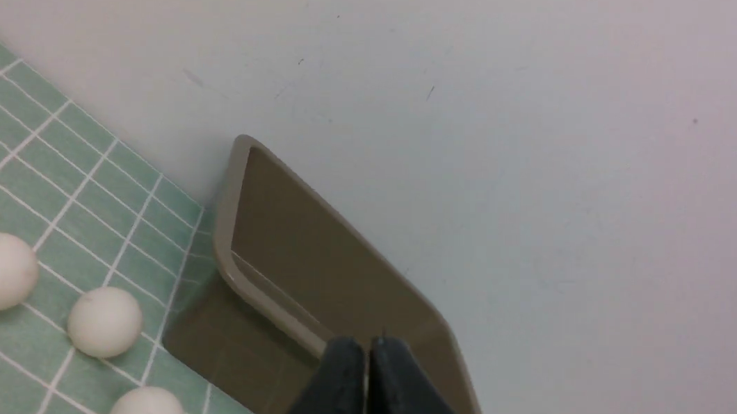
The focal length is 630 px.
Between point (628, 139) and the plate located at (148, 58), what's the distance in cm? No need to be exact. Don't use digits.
no plate in view
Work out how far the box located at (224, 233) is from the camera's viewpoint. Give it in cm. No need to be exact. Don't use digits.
thirty-eight centimetres
